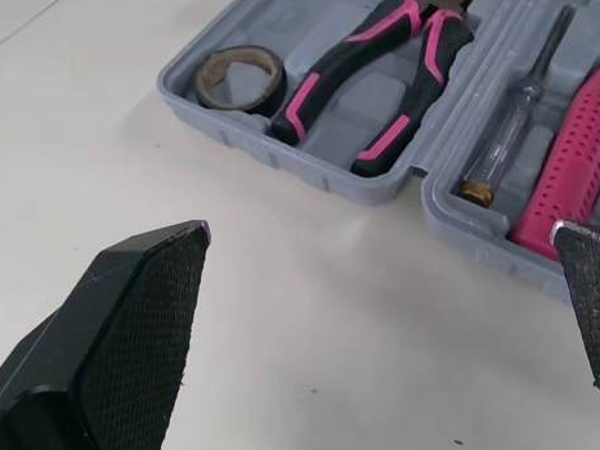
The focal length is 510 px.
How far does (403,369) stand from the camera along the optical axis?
0.174 metres

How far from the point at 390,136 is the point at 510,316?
8.2cm

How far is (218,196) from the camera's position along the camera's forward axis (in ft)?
0.704

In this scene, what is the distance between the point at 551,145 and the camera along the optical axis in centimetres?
20.3

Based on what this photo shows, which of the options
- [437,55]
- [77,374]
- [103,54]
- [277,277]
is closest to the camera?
[77,374]

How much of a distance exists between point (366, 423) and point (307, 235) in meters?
0.073

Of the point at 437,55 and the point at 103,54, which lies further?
the point at 103,54

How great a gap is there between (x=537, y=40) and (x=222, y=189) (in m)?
0.160

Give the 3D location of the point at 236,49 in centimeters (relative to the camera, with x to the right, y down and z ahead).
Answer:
(-3.1, -8.6, 24.4)

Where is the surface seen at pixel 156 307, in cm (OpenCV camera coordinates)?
(-2.2, 1.2, 7.9)

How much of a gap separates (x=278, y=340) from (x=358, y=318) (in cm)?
3.0

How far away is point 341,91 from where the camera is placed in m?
0.227

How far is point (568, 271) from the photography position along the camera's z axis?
0.097 m

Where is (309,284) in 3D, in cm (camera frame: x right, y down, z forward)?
(0.4, 2.2, 19.2)

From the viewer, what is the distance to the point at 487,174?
0.640 feet

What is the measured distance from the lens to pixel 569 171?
18.7cm

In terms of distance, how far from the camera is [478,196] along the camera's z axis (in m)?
0.188

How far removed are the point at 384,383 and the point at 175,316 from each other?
105 mm

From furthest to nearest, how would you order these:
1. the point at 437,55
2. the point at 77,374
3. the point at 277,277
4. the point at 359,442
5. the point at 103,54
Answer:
the point at 103,54
the point at 437,55
the point at 277,277
the point at 359,442
the point at 77,374

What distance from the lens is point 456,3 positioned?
240 mm

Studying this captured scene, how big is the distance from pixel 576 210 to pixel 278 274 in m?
0.114

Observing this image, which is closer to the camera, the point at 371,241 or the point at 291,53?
the point at 371,241

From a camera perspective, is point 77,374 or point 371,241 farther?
point 371,241
